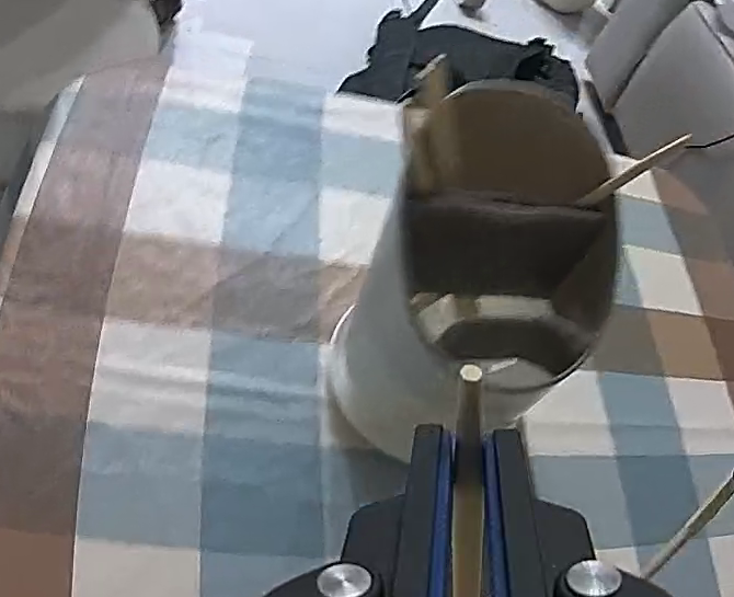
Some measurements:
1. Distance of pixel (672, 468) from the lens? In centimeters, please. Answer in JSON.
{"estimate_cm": 41.6}
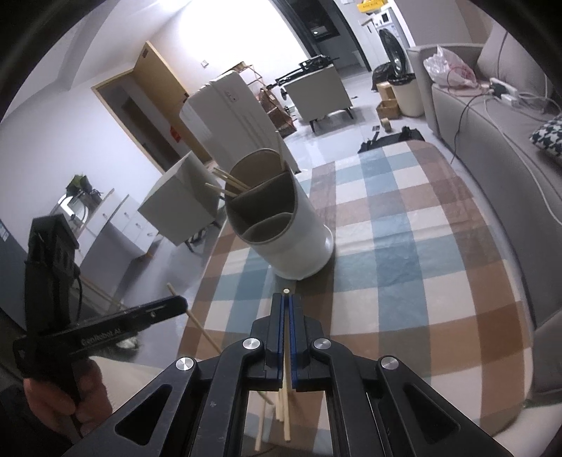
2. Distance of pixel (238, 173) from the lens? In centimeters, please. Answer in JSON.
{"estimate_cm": 31.0}
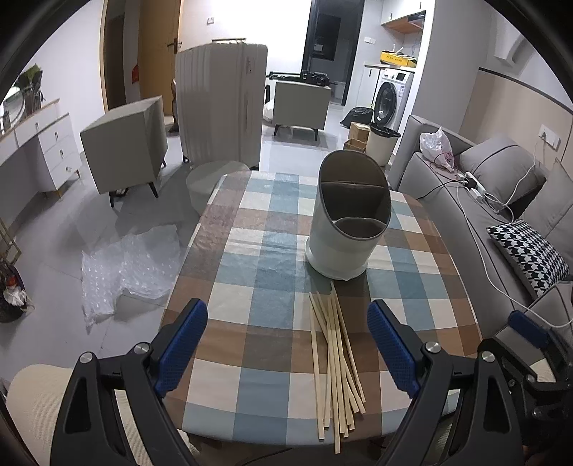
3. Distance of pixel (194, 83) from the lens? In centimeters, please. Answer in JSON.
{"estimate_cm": 74.5}
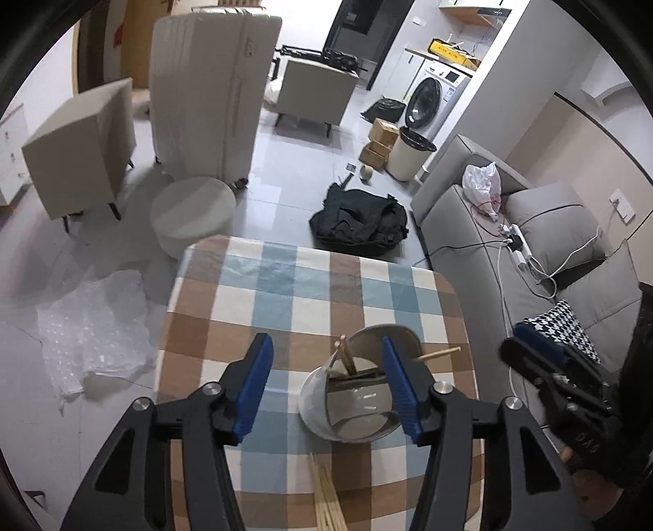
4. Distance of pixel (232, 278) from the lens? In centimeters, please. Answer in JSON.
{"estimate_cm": 39.7}
